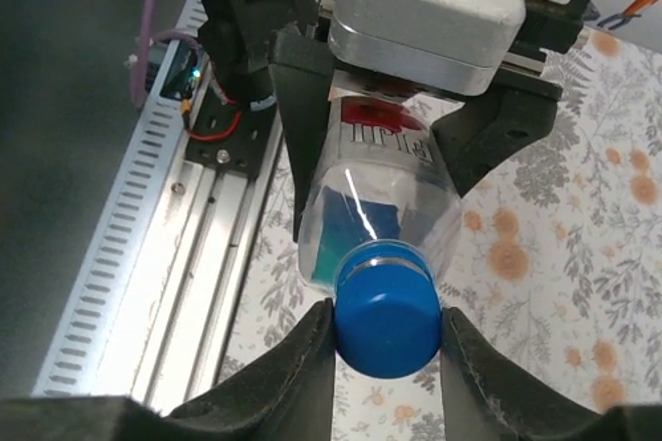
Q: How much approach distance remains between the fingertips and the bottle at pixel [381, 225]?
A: around 0.04 m
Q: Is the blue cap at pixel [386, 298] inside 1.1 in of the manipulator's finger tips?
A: yes
